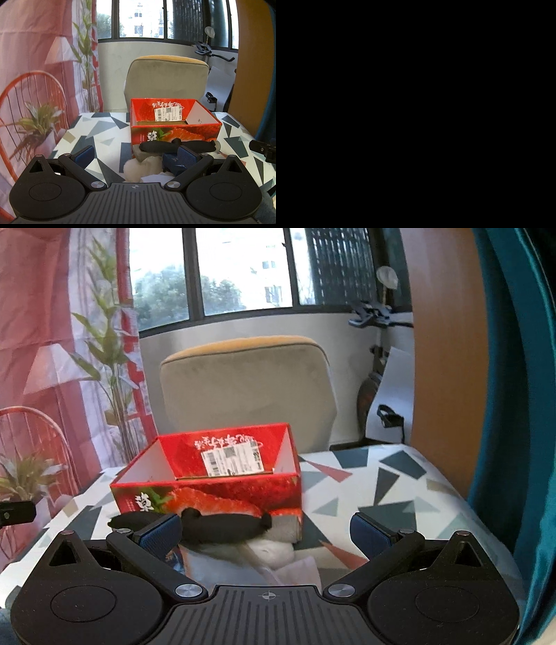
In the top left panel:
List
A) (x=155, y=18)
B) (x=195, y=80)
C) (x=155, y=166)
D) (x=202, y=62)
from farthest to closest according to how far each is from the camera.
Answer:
(x=155, y=18) → (x=195, y=80) → (x=202, y=62) → (x=155, y=166)

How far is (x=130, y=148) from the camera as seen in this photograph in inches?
18.17

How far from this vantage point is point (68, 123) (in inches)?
23.62

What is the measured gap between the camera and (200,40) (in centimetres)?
169.9

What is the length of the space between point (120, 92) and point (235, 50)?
1.72 metres

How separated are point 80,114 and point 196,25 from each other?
2185 mm

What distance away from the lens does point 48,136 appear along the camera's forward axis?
42.0 centimetres

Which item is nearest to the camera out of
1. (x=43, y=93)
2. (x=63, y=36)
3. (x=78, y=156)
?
(x=78, y=156)

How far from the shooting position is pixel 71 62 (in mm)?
551

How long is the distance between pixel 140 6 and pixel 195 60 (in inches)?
64.13

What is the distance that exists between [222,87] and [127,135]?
128.7 centimetres

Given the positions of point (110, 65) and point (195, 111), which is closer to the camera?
point (195, 111)

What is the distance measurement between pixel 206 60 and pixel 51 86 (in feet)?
5.34

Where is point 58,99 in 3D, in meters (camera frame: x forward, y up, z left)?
(0.485, 0.073, 0.336)

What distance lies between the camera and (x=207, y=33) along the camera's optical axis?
1448 millimetres

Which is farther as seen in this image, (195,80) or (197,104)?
(195,80)

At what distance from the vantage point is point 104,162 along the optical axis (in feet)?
1.30

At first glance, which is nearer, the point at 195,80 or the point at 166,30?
the point at 195,80

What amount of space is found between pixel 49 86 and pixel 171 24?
6.409ft

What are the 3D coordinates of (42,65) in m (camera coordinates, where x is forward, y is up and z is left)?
(0.349, 0.186, 0.338)

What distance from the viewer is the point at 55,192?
0.153 ft

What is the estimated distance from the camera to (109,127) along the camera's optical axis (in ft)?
1.92

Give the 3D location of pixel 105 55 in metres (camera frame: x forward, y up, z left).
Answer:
(1.572, 0.813, 0.412)
